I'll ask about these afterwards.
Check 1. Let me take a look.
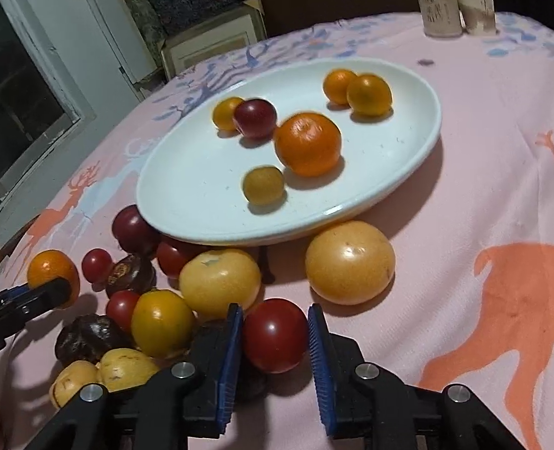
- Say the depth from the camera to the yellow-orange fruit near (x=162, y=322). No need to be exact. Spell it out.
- Fourteen centimetres
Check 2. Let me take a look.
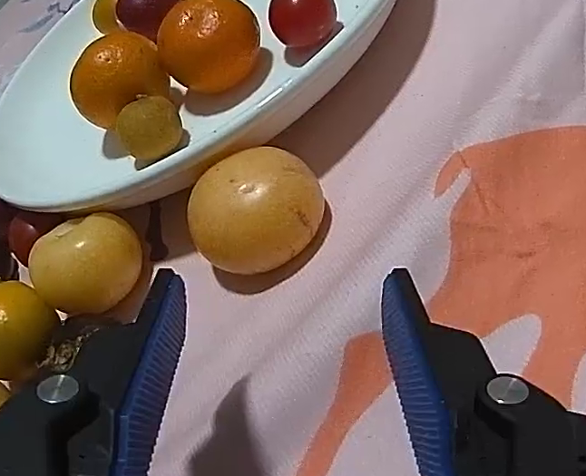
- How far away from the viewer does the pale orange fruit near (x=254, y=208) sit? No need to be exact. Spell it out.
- Seventeen centimetres
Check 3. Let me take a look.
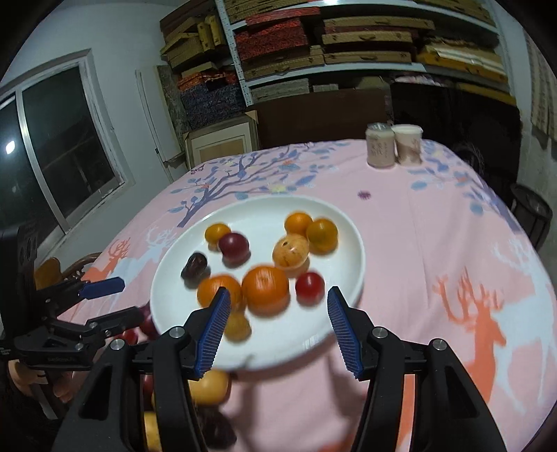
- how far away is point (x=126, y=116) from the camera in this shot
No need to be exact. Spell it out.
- One hundred one centimetres
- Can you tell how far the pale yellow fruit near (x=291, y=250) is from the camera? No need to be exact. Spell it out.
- Twenty-two centimetres
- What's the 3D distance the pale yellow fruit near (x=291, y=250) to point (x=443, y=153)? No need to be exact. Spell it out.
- Fifty centimetres
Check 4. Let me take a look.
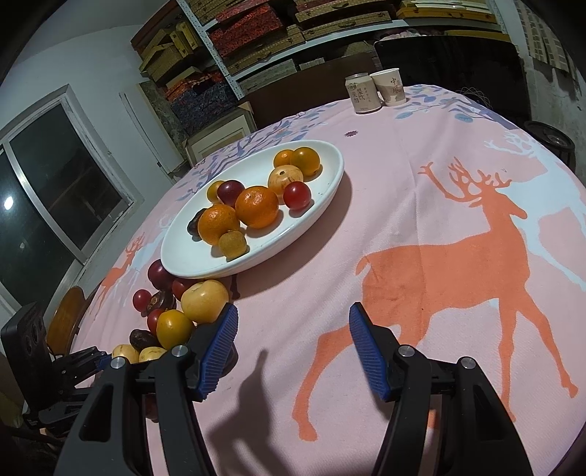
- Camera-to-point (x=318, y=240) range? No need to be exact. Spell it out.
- Twenty centimetres
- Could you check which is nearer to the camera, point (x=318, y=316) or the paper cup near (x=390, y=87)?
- Point (x=318, y=316)
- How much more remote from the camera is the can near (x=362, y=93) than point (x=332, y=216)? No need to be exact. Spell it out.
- Sixteen centimetres
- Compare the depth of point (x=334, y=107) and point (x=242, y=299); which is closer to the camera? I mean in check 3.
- Point (x=242, y=299)
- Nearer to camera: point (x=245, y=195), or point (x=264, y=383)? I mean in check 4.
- Point (x=264, y=383)
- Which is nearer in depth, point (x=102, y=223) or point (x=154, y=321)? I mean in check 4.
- Point (x=154, y=321)
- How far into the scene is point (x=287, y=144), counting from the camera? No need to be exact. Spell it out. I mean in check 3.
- One hundred thirty-one centimetres
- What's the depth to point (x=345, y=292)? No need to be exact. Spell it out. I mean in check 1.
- Thirteen centimetres
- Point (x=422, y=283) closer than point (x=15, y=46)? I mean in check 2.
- Yes
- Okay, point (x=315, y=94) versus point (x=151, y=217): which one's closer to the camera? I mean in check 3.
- Point (x=151, y=217)
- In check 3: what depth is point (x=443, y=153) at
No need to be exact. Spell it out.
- Forty centimetres
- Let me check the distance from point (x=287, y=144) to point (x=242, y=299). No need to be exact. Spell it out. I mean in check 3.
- One hundred thirty centimetres
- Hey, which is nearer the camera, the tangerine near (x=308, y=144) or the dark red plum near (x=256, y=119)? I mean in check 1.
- The tangerine
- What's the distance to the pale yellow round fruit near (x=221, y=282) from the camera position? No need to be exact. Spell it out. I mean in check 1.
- Fifteen centimetres
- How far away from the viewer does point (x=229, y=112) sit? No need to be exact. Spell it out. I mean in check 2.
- Twenty-three centimetres
